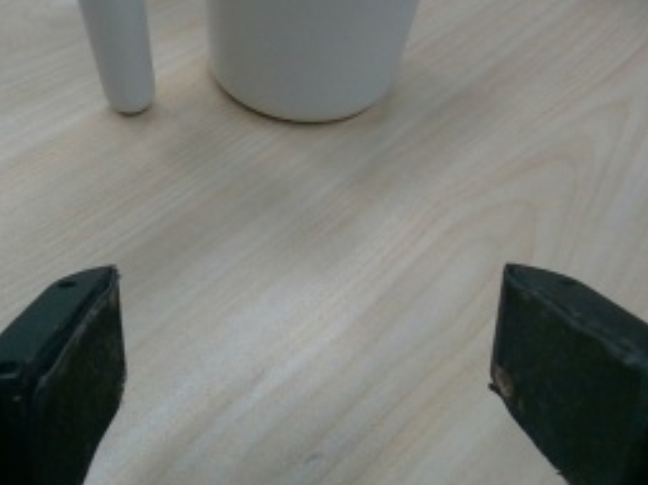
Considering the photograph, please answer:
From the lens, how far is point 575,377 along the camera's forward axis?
0.268 feet

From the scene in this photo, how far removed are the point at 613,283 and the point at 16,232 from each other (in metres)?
0.176

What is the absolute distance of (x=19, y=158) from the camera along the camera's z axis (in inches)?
6.68

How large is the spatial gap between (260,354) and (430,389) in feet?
0.144

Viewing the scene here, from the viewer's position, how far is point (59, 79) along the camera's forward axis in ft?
0.641

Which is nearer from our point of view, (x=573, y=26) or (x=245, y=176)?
(x=245, y=176)

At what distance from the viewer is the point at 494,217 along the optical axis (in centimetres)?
18.1

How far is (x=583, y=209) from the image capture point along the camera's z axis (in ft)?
0.622

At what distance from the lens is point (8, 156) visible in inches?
6.67

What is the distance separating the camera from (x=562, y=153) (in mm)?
205

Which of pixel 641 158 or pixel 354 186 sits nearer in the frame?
pixel 354 186

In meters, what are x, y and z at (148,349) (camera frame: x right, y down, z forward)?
(-0.045, 0.027, 0.136)

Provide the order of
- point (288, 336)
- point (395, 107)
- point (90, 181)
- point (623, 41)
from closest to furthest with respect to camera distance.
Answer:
point (288, 336)
point (90, 181)
point (395, 107)
point (623, 41)

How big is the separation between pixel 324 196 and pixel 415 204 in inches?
1.15

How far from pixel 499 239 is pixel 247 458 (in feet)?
0.333

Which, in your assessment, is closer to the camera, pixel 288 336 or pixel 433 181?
pixel 288 336

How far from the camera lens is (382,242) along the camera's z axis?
0.554ft

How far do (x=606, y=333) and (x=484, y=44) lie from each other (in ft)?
0.633

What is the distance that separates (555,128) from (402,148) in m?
0.061

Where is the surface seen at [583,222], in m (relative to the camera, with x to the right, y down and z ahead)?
(0.082, -0.006, 0.186)

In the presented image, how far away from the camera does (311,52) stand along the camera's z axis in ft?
0.573

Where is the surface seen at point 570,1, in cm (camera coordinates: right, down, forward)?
(11.5, -11.4, 27.5)

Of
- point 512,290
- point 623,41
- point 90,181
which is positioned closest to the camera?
point 512,290
